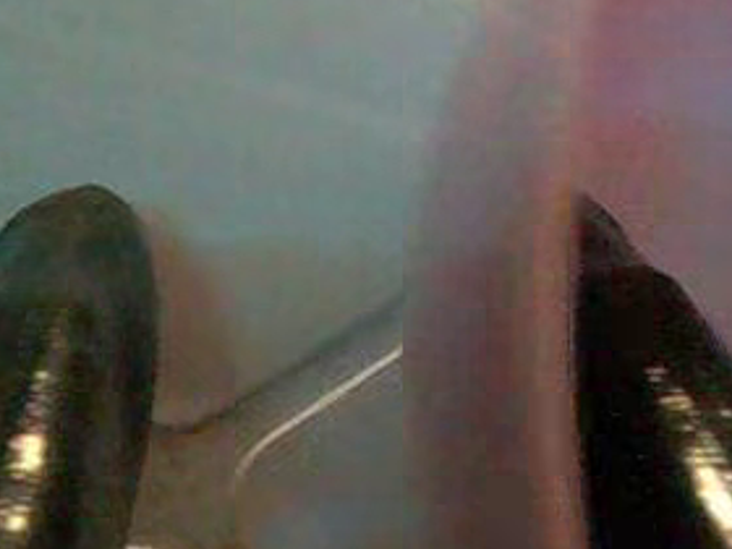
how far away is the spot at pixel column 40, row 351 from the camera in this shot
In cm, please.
7.5 centimeters

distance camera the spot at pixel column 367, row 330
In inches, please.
4.4 inches

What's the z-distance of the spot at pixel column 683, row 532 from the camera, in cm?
6.7 centimeters

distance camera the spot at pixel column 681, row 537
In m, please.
0.067 meters

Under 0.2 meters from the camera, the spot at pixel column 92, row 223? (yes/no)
Yes

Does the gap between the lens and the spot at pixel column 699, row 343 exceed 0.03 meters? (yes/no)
Yes

